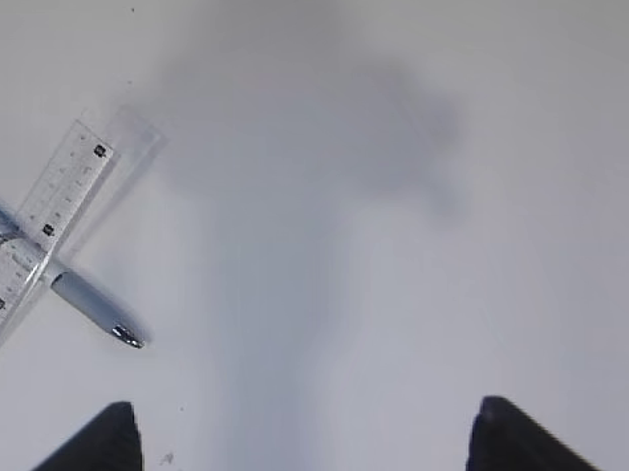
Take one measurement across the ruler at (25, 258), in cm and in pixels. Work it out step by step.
Physical span ≈ 2.7 cm
Opposite edges: (1, 243), (45, 271)
Apparent span = √((45 − 1)² + (271 − 243)²) = 52 px
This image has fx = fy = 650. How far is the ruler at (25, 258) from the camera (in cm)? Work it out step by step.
Distance from the camera = focal length × physical span / apparent span = 650 × 2.7 / 52 = 33.8 cm
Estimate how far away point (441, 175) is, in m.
0.317
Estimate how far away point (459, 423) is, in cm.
32.4
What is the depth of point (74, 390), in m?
0.349
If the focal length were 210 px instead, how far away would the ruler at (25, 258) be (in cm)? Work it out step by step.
Distance from the camera = focal length × physical span / apparent span = 210 × 2.7 / 52 = 10.9 cm
